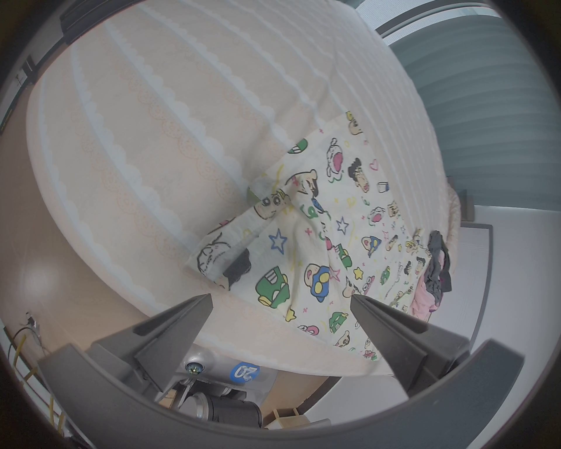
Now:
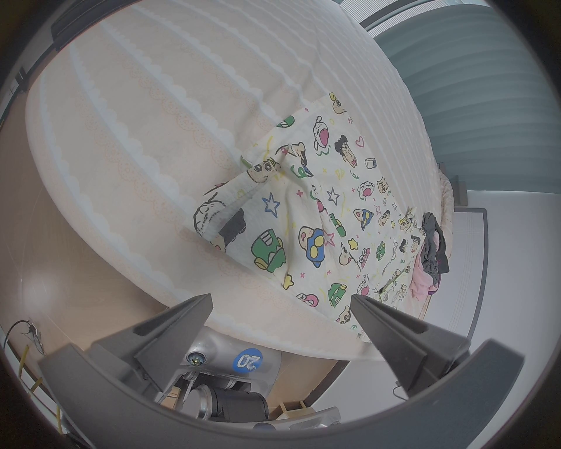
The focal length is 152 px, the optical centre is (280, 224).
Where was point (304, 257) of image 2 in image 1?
[308, 294]
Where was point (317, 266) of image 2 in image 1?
[321, 300]
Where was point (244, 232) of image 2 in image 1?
[249, 272]
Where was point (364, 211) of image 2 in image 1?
[372, 239]
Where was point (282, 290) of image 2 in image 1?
[284, 321]
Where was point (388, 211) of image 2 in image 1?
[396, 236]
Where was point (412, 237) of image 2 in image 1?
[417, 258]
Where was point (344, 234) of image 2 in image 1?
[350, 264]
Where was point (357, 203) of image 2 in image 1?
[366, 231]
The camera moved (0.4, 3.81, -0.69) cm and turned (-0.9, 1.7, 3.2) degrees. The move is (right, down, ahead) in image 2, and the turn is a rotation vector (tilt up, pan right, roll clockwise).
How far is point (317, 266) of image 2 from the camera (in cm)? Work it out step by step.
Match in image 1: (321, 300)
Lens distortion: too large to triangulate
Depth ≈ 18.5 cm
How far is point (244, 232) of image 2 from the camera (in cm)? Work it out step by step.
Match in image 1: (249, 272)
Lens distortion: small
Without the rotation = (249, 272) rotated by (0.9, -1.7, -3.2) degrees = (247, 271)
Parallax in y = 271 − 232 = 39 px
Pixels from centre = 271 − 224 = 47 px
Depth = (focal length × move down − pixels from centre × move ahead) / parallax = (152 × 3.81 − 47 × (-0.69)) / 39 = (579.12 − (-32.43)) / 39 = 611.55 / 39 = 15.7 cm
